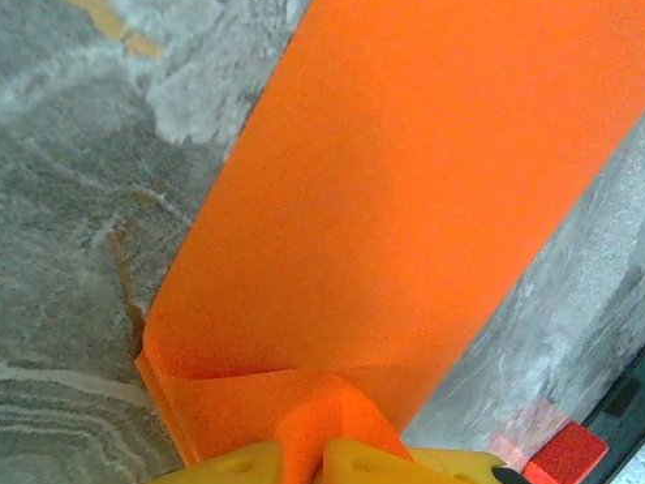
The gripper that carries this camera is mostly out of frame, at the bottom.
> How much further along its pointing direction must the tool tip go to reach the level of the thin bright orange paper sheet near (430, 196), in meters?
I'd say 0.018 meters.
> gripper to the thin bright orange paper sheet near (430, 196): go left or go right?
For the thin bright orange paper sheet near (430, 196), it's right.
